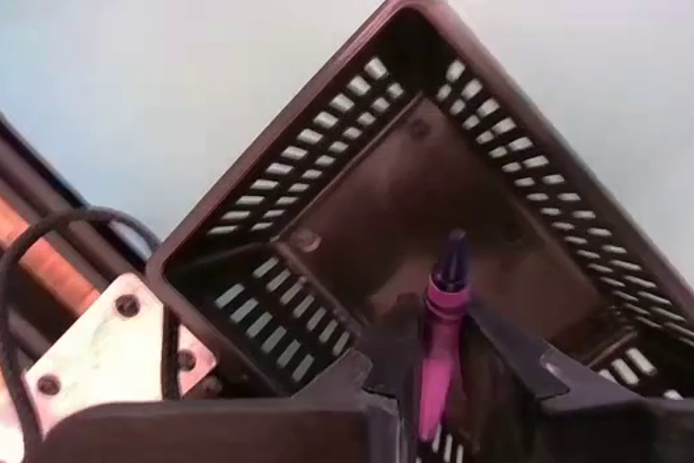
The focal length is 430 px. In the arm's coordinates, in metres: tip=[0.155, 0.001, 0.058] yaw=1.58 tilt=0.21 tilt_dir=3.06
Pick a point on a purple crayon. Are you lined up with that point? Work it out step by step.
Purple crayon: pixel (446, 297)
Spot straight below the gripper: (421, 264)
Error right in the picture ≈ 0.000 m
Error up in the picture ≈ 0.008 m (measured parallel to the ground, though from here the point appears below the landing spot)
Picture right, in the arm's axes = (cos(yaw), sin(yaw)) = (cos(1.58), sin(1.58)) = (-0.009, 1.000)
Picture up, in the arm's axes = (-sin(yaw), cos(yaw)) = (-1.000, -0.009)
Move = error right × picture right + error up × picture up = 0.000 × (-0.009, 1.000) + 0.008 × (-1.000, -0.009) = (-0.008, 0.000) m
Goal = tip + move = (0.155, 0.001) + (-0.008, 0.000) = (0.147, 0.001) m
Length of the move = √((-0.008)² + 0.000²) = 0.008 m
Lined up (within 0.02 m)? 0.008 < 0.02, so yes
